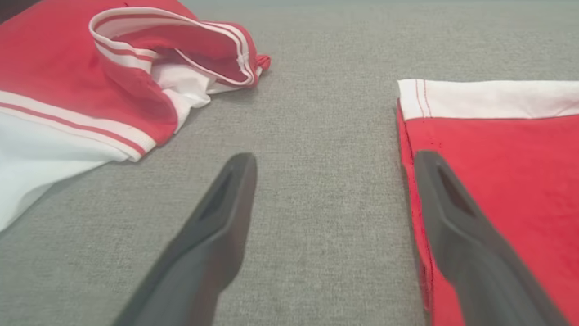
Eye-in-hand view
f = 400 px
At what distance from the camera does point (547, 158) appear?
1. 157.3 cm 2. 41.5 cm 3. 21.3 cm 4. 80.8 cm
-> 3.
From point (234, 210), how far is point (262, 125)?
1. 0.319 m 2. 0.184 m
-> 2.
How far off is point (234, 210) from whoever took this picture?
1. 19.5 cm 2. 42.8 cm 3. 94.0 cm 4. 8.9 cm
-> 4.
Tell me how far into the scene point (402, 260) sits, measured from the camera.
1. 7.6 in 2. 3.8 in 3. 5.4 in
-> 1.
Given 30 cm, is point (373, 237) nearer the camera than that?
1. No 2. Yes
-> 2.
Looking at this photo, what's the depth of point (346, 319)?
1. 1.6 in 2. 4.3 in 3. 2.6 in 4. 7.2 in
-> 4.
